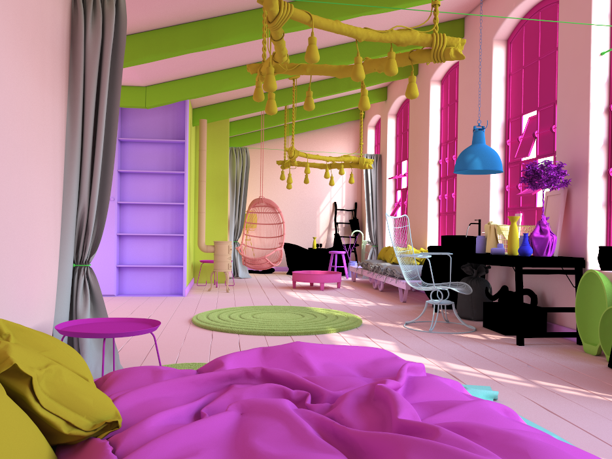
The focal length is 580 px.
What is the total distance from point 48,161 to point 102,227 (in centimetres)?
66

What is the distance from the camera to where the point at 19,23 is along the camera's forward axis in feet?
10.3

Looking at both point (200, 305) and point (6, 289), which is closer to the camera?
point (6, 289)

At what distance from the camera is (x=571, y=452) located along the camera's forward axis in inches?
78.2

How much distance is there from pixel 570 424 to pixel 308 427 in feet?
6.55

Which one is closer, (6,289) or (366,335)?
(6,289)

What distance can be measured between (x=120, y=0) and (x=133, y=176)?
4.83m

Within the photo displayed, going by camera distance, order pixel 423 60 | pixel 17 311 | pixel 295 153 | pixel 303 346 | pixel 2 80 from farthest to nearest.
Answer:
1. pixel 295 153
2. pixel 423 60
3. pixel 17 311
4. pixel 2 80
5. pixel 303 346

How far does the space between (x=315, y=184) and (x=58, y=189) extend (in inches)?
423

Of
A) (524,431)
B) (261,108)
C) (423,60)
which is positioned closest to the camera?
(524,431)

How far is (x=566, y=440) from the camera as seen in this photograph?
291 centimetres

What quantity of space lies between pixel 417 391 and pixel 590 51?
4502 millimetres

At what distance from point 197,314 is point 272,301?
184 cm

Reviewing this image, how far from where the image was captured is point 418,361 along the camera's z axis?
4600mm

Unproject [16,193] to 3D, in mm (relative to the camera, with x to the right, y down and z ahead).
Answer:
(-1566, -196, 3111)

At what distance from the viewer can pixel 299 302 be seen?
825cm

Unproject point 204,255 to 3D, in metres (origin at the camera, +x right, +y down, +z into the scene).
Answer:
(-1.91, 0.50, 10.87)

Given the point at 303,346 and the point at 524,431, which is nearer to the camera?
the point at 524,431

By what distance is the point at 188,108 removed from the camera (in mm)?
8918

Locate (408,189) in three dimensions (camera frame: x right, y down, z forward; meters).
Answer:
(1.92, -0.75, 10.83)

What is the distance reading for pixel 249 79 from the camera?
26.3ft

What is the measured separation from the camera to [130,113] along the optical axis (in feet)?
28.8

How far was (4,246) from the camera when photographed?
9.69 feet
